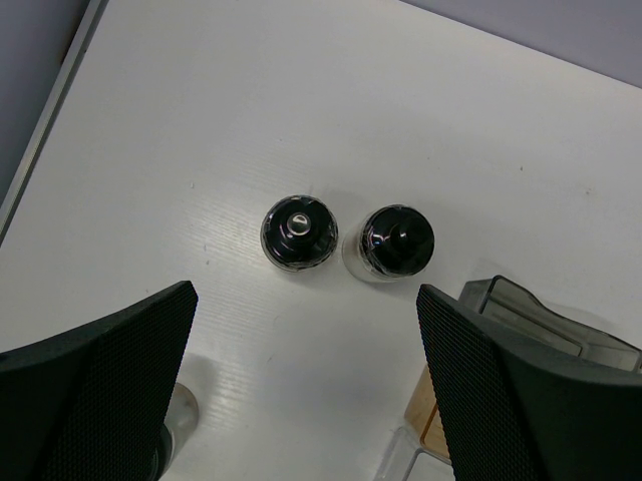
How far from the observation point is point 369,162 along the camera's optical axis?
0.41 meters

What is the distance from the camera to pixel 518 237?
1.372 feet

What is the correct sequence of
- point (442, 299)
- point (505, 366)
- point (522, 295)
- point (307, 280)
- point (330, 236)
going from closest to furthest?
1. point (505, 366)
2. point (442, 299)
3. point (330, 236)
4. point (522, 295)
5. point (307, 280)

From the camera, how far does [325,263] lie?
0.40 m

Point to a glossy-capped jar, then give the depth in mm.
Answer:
[299,231], 278 mm

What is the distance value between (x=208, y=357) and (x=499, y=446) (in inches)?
13.45

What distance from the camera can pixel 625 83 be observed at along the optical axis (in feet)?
1.46

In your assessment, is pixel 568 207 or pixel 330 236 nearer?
pixel 330 236

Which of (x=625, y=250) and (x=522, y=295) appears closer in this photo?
(x=522, y=295)

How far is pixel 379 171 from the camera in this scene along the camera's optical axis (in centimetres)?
41.4

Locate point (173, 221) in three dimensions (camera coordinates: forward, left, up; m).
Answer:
(0.393, 0.147, 0.021)

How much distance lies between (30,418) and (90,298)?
35.8 centimetres

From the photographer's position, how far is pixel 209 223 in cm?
39.6

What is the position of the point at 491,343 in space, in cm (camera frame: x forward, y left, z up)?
(8.9, -3.9, -2.3)

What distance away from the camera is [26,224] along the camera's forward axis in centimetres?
38.2

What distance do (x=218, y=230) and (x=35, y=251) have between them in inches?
7.01

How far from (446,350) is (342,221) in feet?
0.97

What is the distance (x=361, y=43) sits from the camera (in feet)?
1.40

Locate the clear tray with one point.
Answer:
(527,320)
